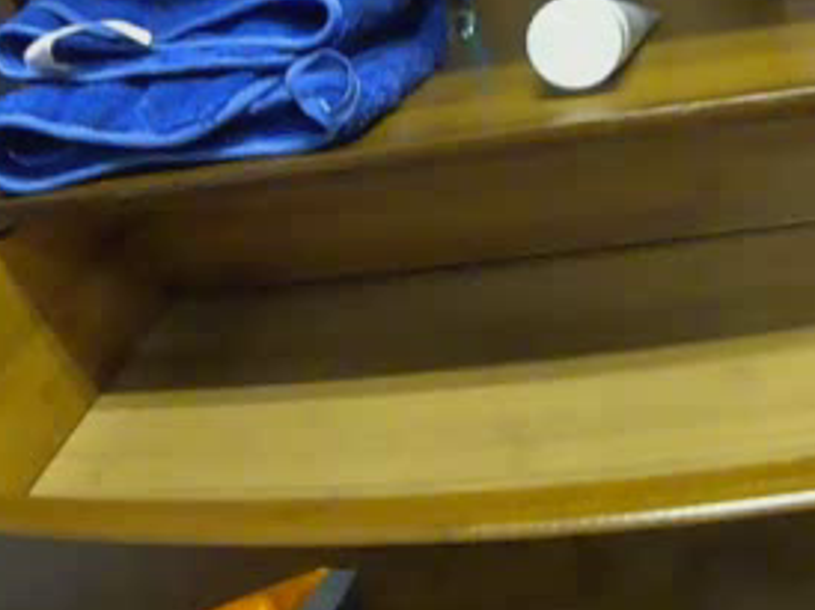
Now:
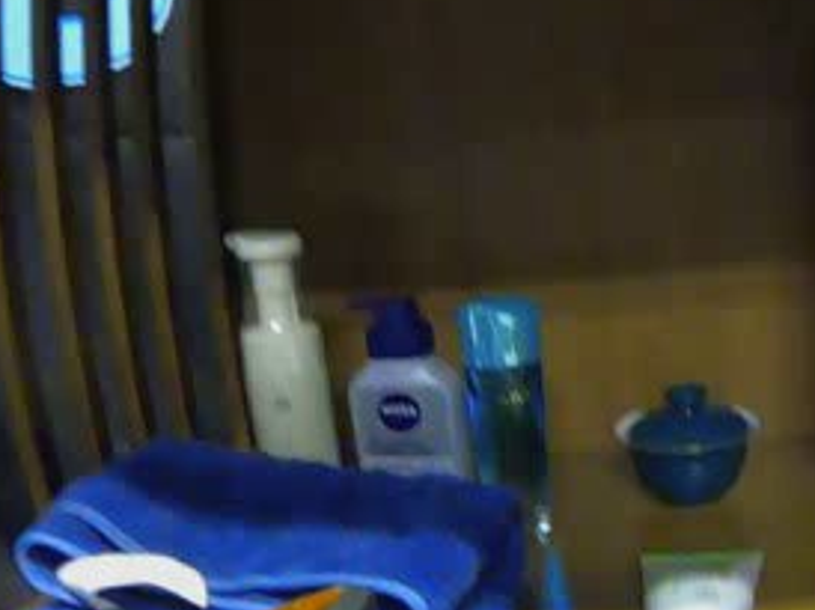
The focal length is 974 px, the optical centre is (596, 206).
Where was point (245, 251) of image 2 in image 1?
out of view
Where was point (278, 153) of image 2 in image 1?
out of view
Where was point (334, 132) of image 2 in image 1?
out of view
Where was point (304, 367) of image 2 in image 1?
out of view
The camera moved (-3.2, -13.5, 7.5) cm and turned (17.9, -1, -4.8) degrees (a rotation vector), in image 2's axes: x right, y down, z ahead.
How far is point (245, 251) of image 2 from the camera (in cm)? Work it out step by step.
In image 1: out of view, so can't triangulate
Estimated depth: about 48.2 cm
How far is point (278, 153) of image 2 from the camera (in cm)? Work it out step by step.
In image 1: out of view, so can't triangulate
Estimated depth: about 61.5 cm
